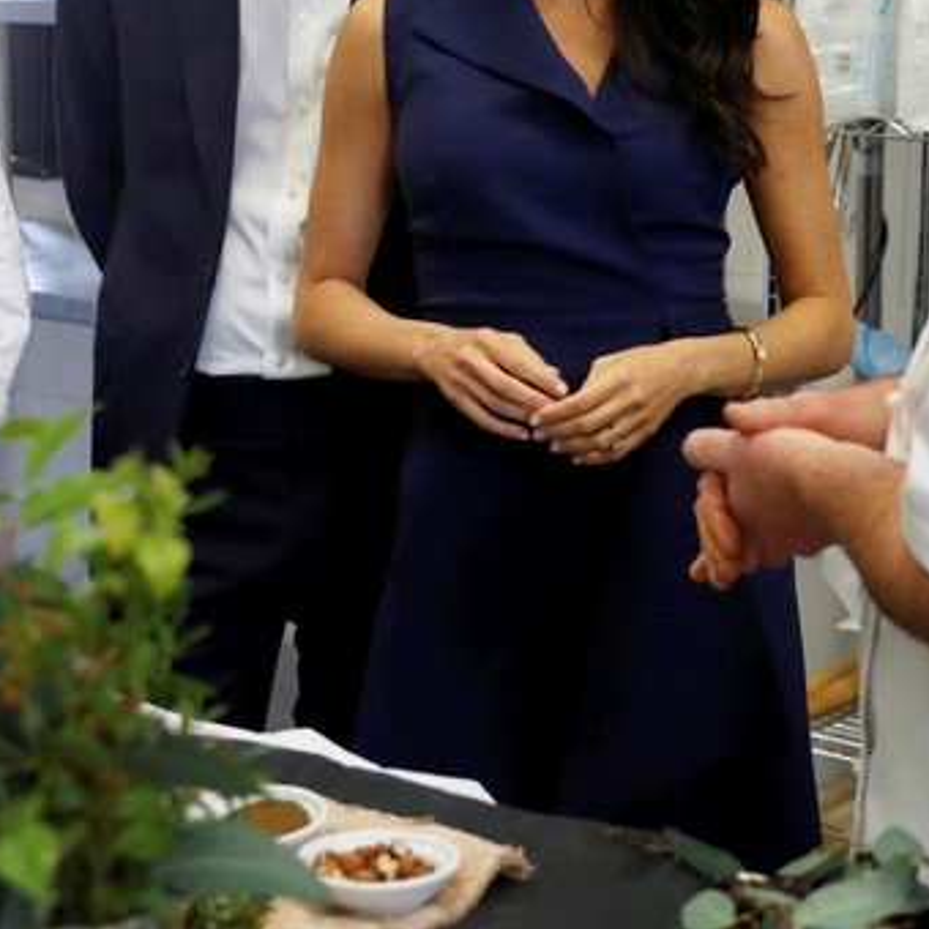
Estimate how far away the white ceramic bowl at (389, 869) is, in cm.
139.8
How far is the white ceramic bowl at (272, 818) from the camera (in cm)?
152.3
